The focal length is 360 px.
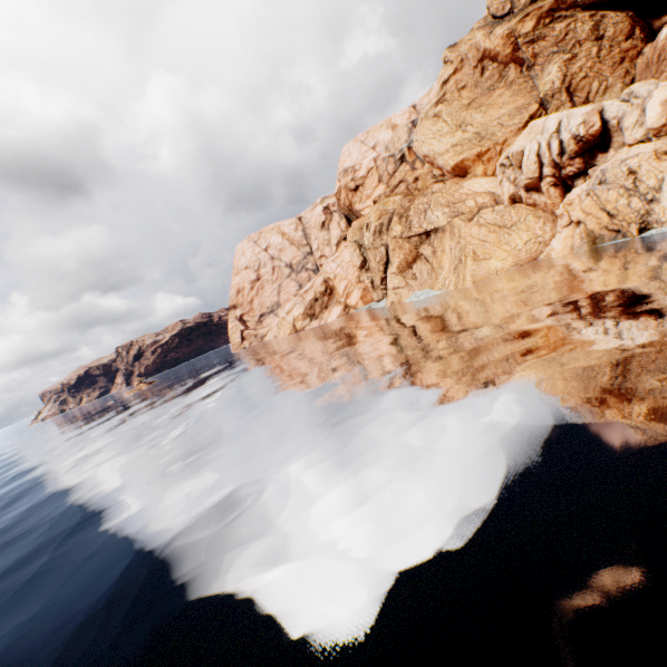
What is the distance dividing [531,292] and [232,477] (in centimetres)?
2298

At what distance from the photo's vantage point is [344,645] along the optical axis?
644 centimetres

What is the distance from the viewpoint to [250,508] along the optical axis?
12.4 metres

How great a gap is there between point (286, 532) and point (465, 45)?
180 ft

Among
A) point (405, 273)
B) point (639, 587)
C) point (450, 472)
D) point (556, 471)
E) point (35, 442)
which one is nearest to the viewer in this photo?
point (639, 587)

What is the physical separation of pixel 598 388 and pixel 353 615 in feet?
30.9

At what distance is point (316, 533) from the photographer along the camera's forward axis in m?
9.73

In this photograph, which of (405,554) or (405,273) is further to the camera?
(405,273)

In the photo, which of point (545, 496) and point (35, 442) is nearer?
point (545, 496)

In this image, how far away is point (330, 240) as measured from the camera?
7669 cm

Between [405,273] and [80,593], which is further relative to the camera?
[405,273]

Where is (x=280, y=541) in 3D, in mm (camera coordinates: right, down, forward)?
(-1485, 5816, 10016)

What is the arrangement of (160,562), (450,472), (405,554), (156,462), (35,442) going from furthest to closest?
(35,442), (156,462), (160,562), (450,472), (405,554)

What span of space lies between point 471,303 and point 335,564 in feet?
84.6

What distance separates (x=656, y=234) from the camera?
27185mm

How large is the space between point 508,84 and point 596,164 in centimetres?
1504

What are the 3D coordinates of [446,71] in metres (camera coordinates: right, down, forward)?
(14.94, -34.55, 46.91)

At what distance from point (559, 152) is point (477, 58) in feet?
56.0

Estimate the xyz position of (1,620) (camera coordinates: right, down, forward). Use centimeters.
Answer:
(-1107, 958, 1199)

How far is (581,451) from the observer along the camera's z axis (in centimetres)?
867

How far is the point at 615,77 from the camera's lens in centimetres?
3571

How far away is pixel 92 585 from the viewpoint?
11775 millimetres

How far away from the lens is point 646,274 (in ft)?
63.0
